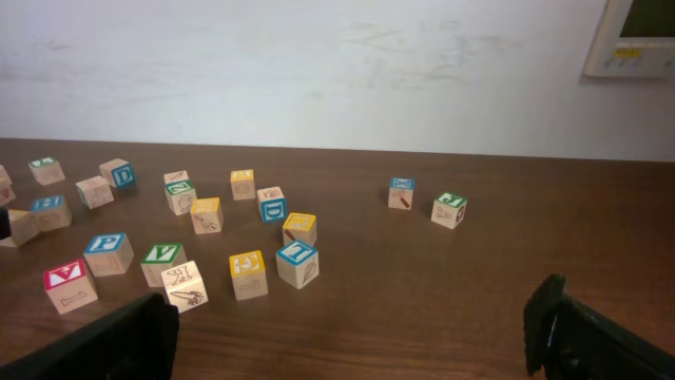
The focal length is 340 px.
How far from the camera would you say the plain white wall at (x=316, y=63) is (cm)? 57.4cm.
How far from the camera would you say the small wall-mounted control panel at (x=631, y=36) is (cm)? 49.5cm.
How far from the camera would you say point (x=483, y=267) is (cm)? 35.6cm.
How far from the camera would you say point (x=653, y=160) is (cm)? 58.8cm.
How far from the camera would you say point (x=76, y=20) is (cm)? 57.5cm.
